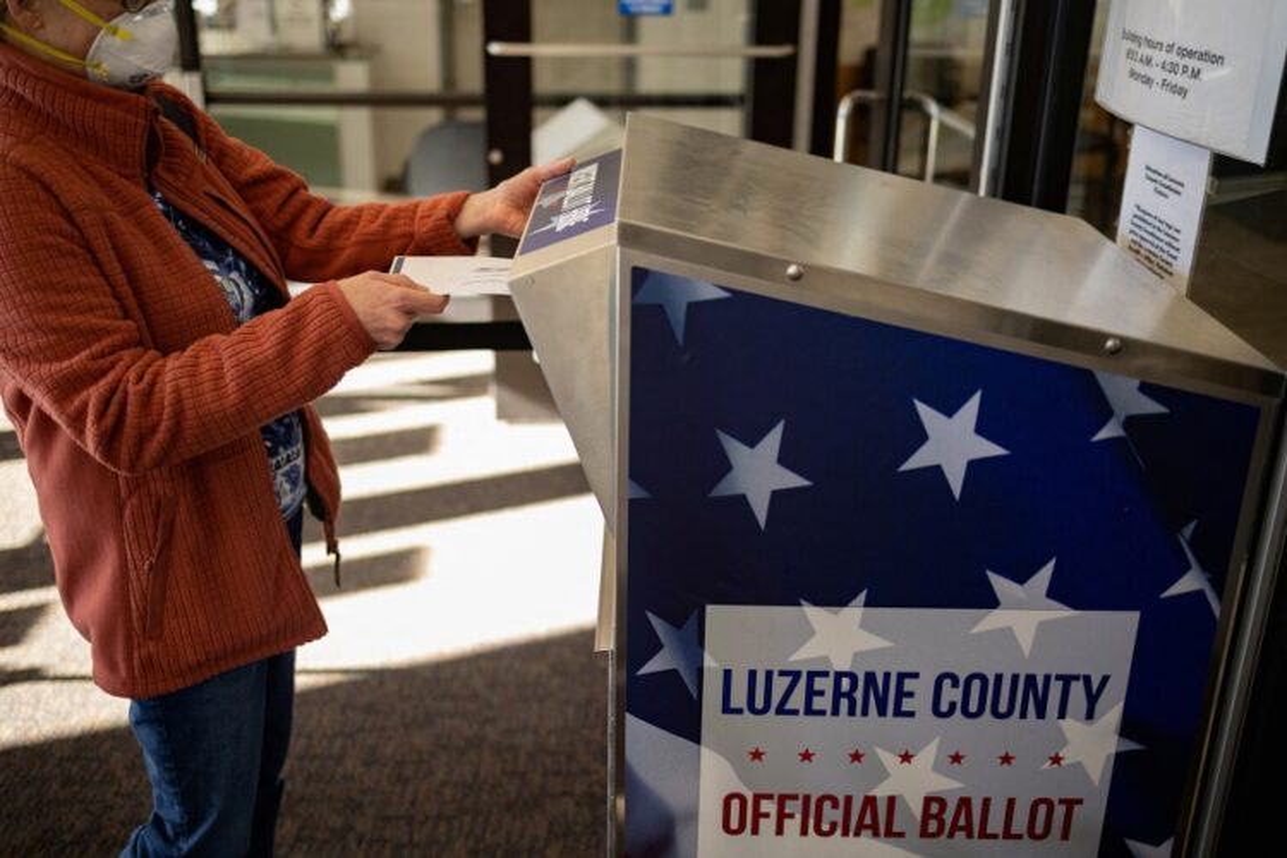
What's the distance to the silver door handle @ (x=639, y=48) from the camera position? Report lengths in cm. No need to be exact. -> 492cm
